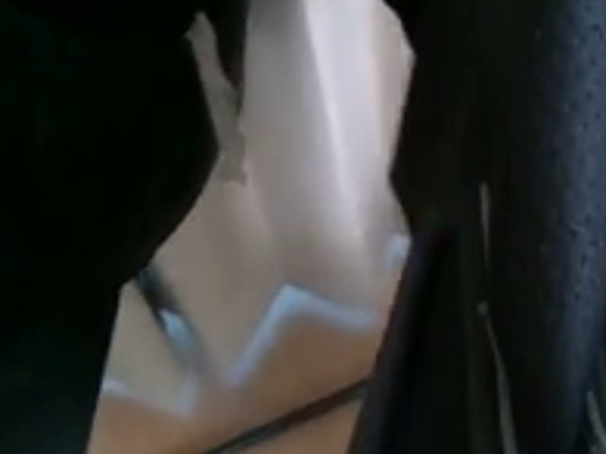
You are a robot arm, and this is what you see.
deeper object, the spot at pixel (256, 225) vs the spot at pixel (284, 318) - the spot at pixel (284, 318)
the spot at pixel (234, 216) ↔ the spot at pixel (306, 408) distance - 0.36 meters
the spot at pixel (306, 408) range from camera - 1.32 meters
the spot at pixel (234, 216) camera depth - 1.07 meters
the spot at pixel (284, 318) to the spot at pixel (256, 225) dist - 0.29 meters
